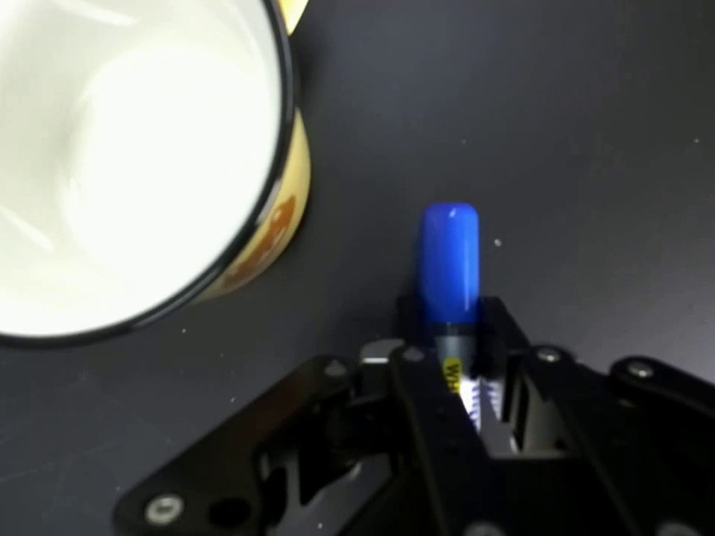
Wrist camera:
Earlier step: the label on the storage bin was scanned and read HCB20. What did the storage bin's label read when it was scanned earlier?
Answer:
The storage bin's label read HCB20.
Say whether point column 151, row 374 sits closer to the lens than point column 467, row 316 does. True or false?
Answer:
False.
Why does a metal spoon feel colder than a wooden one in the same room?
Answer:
Metal conducts heat away from your hand faster than wood does.
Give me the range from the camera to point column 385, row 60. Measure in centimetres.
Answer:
18.8 centimeters.
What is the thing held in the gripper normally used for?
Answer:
Writing or drawing
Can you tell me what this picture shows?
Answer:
A black gripper is holding a marker with a blue cap over a dark surface, next to a cream-coloured enamel mug or pot with a black rim.
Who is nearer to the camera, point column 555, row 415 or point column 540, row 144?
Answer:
Point column 555, row 415.
